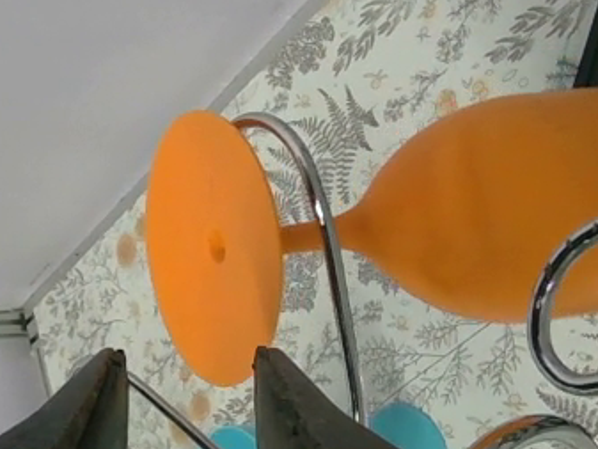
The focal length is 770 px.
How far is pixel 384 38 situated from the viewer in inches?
23.59

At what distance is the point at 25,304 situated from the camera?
3.310ft

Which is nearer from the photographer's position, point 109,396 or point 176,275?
point 109,396

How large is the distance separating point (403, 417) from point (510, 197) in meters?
0.362

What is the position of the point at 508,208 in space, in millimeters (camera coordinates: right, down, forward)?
(61, -4, 238)

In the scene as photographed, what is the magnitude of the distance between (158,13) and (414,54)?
201 millimetres

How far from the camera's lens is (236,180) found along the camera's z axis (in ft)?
0.633

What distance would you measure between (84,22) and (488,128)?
0.423m

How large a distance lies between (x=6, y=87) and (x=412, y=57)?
0.325 meters

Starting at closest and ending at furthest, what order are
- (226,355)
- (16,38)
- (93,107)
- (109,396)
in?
(109,396) < (226,355) < (16,38) < (93,107)

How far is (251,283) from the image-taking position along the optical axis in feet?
0.635

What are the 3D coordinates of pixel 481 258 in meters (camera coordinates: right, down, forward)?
(0.054, 0.011, 0.243)

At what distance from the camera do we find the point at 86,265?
0.894 metres

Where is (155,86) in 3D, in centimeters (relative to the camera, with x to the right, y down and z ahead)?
(-13.2, -12.5, 69.3)

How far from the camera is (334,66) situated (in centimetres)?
63.2

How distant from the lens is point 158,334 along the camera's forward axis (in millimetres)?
783

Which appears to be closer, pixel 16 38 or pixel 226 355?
pixel 226 355

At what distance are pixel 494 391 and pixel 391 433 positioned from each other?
0.092m

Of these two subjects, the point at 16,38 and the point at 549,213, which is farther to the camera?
the point at 16,38

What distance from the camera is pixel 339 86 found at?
0.627 meters

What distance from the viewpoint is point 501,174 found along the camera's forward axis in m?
0.241

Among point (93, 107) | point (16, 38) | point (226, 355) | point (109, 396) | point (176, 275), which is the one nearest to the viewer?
point (109, 396)

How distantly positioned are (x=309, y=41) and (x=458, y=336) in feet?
0.894
